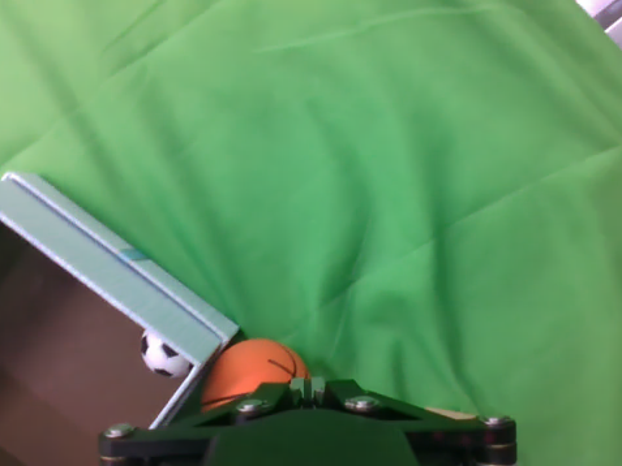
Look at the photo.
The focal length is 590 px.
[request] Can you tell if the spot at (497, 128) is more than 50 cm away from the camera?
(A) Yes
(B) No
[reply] B
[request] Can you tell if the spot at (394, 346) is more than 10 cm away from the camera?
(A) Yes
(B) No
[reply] A
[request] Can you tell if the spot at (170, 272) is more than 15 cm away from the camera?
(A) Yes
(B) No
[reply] A
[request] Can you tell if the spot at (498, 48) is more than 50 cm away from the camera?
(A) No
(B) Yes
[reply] A
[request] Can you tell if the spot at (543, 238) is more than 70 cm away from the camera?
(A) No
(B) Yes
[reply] A
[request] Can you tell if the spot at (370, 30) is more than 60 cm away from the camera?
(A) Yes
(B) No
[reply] B
